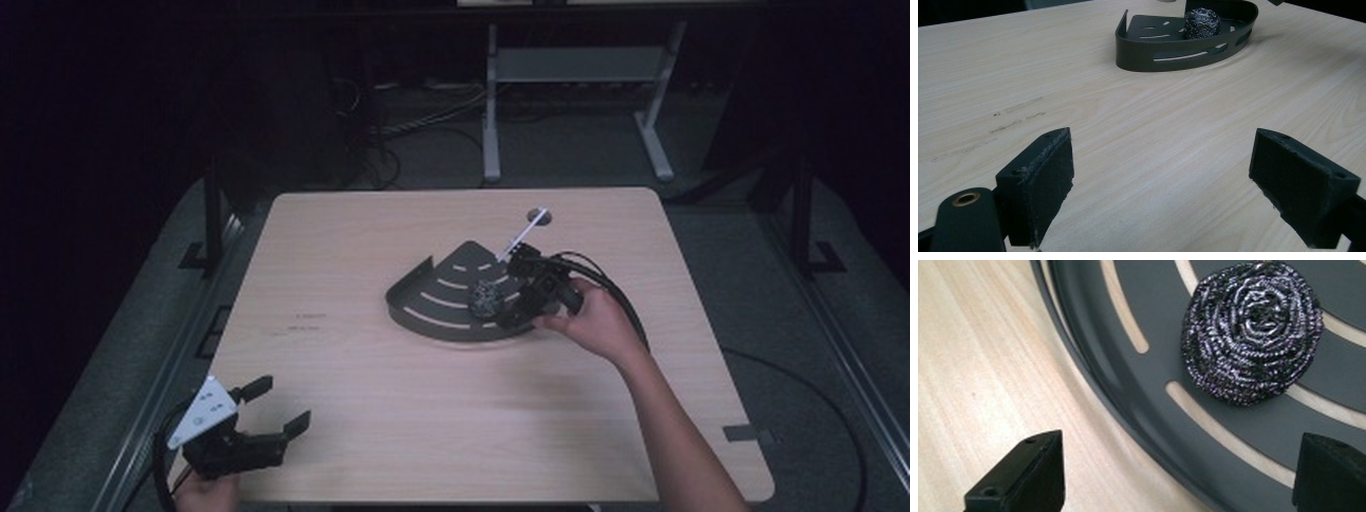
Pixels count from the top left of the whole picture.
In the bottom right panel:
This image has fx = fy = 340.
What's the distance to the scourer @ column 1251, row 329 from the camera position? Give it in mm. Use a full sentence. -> The scourer @ column 1251, row 329 is at a depth of 137 millimeters.
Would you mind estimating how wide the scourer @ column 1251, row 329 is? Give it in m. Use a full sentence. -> Side to side, the width of the scourer @ column 1251, row 329 is about 0.060 meters.
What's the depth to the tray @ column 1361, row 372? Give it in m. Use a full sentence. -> The distance between the lens and the tray @ column 1361, row 372 is 0.167 meters.
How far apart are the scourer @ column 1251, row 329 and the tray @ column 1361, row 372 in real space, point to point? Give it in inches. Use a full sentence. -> The segment joining the scourer @ column 1251, row 329 and the tray @ column 1361, row 372 has a length of 2.9 inches.
